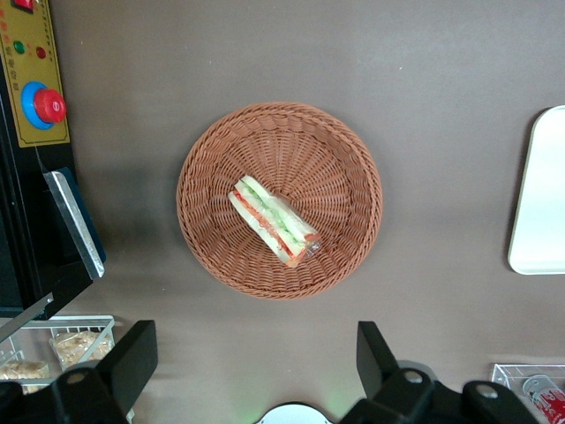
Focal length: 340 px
If you could just squeeze the sandwich located at (274, 221) through an opening, would the reddish-brown wicker basket located at (349, 159) make it through that same opening?
No.
If a claw at its widest opening fit the sandwich located at (274, 221) with no room to spare, could it pick up the reddish-brown wicker basket located at (349, 159)?
No.
